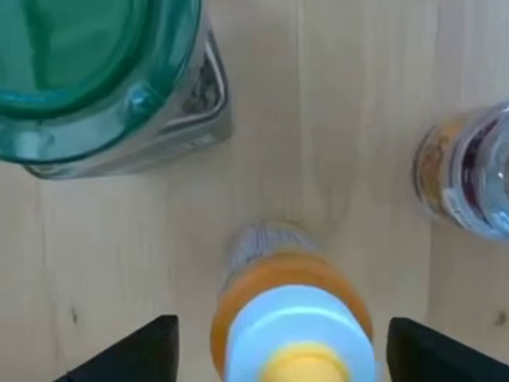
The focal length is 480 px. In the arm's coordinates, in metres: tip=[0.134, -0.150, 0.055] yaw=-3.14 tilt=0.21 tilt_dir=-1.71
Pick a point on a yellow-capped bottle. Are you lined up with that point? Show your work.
Yellow-capped bottle: at (289, 329)
Spot straight below the gripper: (281, 337)
Offset right in the picture ≈ -0.002 m
Offset up in the picture ≈ 0.011 m
Picture right, in the arm's axes = (cos(yaw), sin(yaw)) = (cos(-3.14), sin(-3.14)) = (-1.000, -0.002)
Picture up, in the arm's axes = (-sin(yaw), cos(yaw)) = (0.002, -1.000)
Move = offset right * picture right + offset up * picture up = -0.002 * (-1.000, -0.002) + 0.011 * (0.002, -1.000) = (0.002, -0.011) m
Goal = tip + move = (0.134, -0.150) + (0.002, -0.011) = (0.136, -0.161) m
Distance to move = sqrt(0.002^2 + (-0.011)^2) = 0.011 m
Lined up (within 0.02 m)? 0.011 < 0.02, so yes
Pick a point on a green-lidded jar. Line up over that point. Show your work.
Green-lidded jar: at (61, 73)
Spot straight below the gripper: (281, 337)
Offset right in the picture ≈ -0.033 m
Offset up in the picture ≈ 0.049 m
Picture right, in the arm's axes = (cos(yaw), sin(yaw)) = (cos(-3.14), sin(-3.14)) = (-1.000, -0.002)
Picture up, in the arm's axes = (-sin(yaw), cos(yaw)) = (0.002, -1.000)
Move = offset right * picture right + offset up * picture up = -0.033 * (-1.000, -0.002) + 0.049 * (0.002, -1.000) = (0.033, -0.049) m
Goal = tip + move = (0.134, -0.150) + (0.033, -0.049) = (0.167, -0.199) m
Distance to move = sqrt(0.033^2 + (-0.049)^2) = 0.059 m
Lined up to begin with (within 0.02 m)? 0.059 >= 0.02, so no
